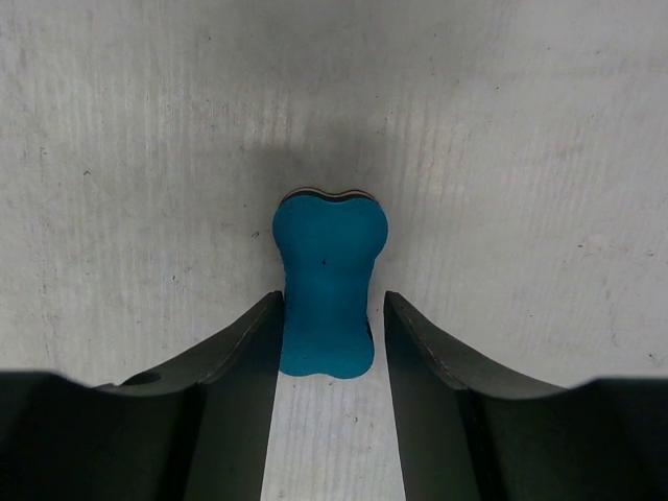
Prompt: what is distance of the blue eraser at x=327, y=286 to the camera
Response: 14.1 centimetres.

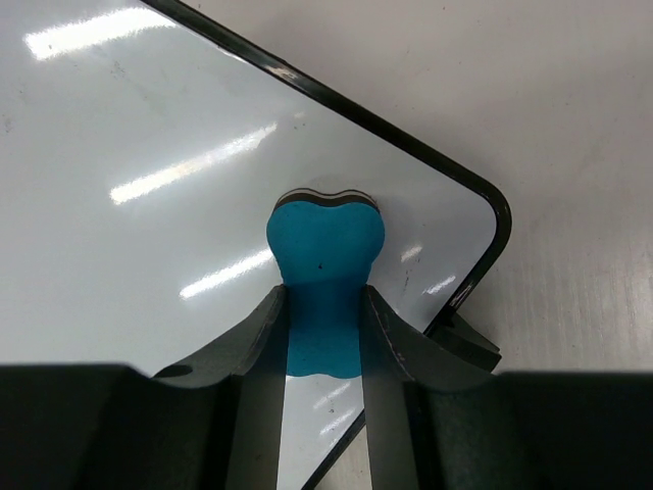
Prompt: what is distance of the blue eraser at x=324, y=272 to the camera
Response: 13.9 centimetres.

